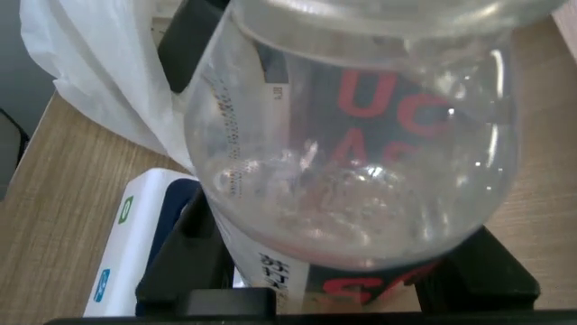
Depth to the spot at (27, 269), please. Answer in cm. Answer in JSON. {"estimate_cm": 17.1}
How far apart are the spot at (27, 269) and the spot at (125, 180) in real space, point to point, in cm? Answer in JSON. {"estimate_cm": 7.5}
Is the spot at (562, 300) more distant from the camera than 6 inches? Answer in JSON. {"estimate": true}
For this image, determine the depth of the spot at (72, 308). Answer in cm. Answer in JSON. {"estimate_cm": 17.8}
